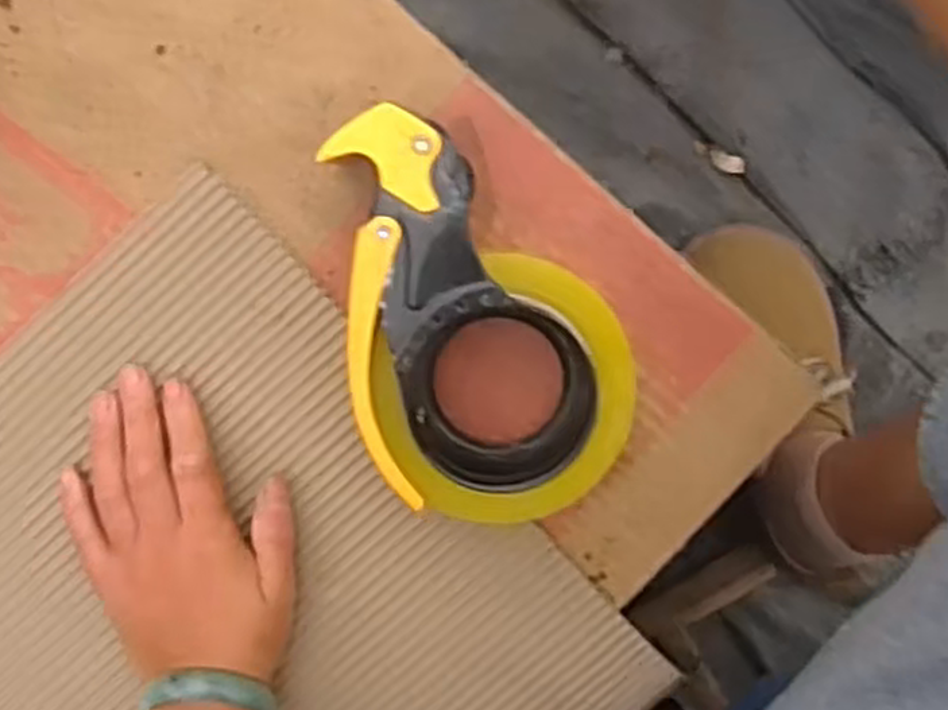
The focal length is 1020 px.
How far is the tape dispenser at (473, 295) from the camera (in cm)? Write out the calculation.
Edge pixels: (316, 151), (614, 470)
Actual size ≈ 18.6 cm
Size in the image = √((614 − 316)² + (470 − 151)²) = 437 px
Distance = focal length × actual size / size in the image = 1020 × 18.6 / 437 = 43.4 cm
